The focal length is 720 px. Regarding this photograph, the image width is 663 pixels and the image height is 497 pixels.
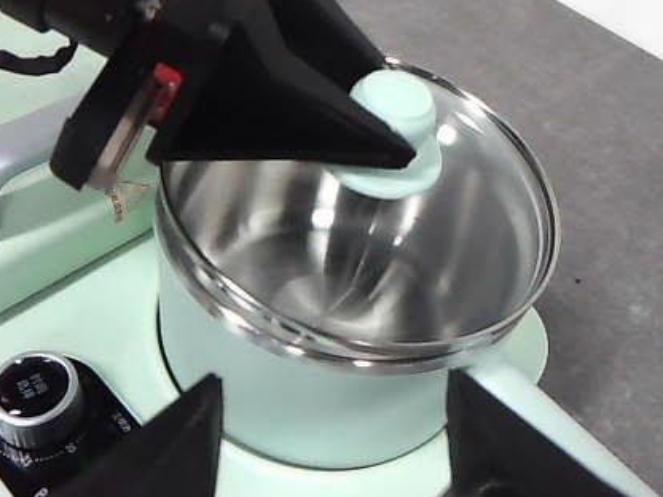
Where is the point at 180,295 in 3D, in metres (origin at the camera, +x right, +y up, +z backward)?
(-0.054, -0.017, -0.257)

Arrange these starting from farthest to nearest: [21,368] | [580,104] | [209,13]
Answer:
[580,104]
[21,368]
[209,13]

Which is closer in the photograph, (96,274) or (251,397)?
(251,397)

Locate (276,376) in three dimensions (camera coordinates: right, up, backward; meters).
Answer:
(-0.019, -0.044, -0.249)

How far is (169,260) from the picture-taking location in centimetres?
25.4

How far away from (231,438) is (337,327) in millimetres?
65

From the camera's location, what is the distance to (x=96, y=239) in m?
0.337

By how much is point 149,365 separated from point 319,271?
0.085 m

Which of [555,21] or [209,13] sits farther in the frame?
[555,21]

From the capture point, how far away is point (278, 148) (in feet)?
0.739

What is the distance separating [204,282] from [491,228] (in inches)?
4.96

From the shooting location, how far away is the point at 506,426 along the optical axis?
0.100 metres

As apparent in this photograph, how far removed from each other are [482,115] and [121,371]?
0.634 feet

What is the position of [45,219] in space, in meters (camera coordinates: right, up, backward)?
(-0.126, 0.013, -0.317)

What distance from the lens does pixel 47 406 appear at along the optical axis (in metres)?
0.277

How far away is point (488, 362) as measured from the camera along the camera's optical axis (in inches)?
10.40

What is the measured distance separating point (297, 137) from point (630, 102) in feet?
1.545

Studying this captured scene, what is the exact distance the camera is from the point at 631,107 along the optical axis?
600 mm

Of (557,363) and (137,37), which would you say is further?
(557,363)

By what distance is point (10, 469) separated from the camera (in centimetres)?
27.9

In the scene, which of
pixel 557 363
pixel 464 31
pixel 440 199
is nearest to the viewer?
pixel 440 199

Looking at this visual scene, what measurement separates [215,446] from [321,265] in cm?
21.2

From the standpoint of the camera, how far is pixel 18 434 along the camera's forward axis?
0.904 ft
